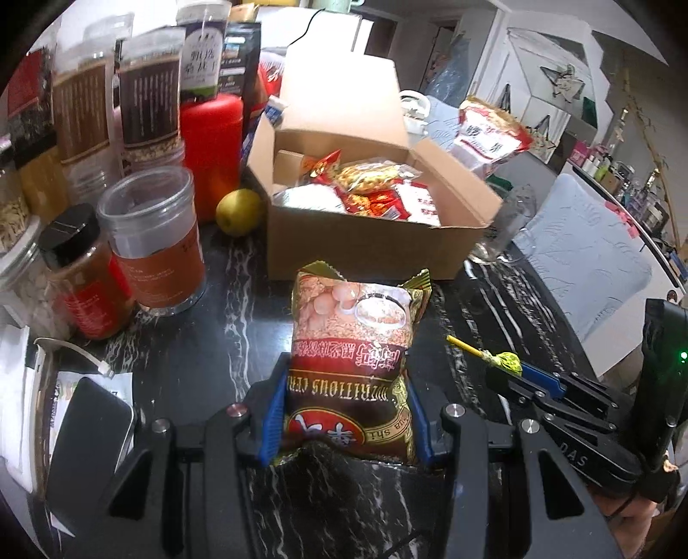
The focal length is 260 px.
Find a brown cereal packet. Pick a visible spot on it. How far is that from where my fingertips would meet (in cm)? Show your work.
Where the fingertips would meet: at (342, 359), depth ≈ 13.1 cm
Brown cereal packet: at (347, 394), depth ≈ 8.6 cm
Ahead = object depth − fingertip depth = 8.6 − 13.1 = -4.5 cm
Right of the fingertips ≈ 0.2 cm
Down from the fingertips ≈ 0.1 cm
Straight-line distance = √(ahead² + right² + down²) = √((-4.5)² + 0.2² + 0.1²) = 4.5 cm
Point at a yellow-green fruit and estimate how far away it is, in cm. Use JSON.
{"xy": [240, 212], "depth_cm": 26.1}
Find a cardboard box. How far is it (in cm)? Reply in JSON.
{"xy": [369, 249], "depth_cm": 24.5}
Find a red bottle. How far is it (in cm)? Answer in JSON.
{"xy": [211, 125], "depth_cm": 20.7}
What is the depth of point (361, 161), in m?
0.41
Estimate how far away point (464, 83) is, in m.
1.46
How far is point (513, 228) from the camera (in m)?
0.31
